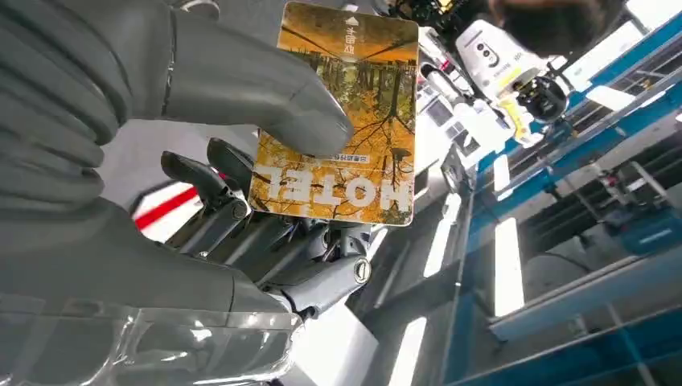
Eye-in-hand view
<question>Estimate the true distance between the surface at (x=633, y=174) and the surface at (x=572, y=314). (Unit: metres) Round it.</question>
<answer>Approximately 0.75 metres.</answer>
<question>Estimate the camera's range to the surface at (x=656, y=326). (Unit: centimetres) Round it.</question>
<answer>Approximately 146 centimetres.</answer>
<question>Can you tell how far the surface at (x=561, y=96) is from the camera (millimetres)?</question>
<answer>Approximately 1586 millimetres.</answer>
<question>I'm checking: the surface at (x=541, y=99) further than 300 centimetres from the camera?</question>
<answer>No.</answer>
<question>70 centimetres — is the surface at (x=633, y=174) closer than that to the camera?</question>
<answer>No.</answer>
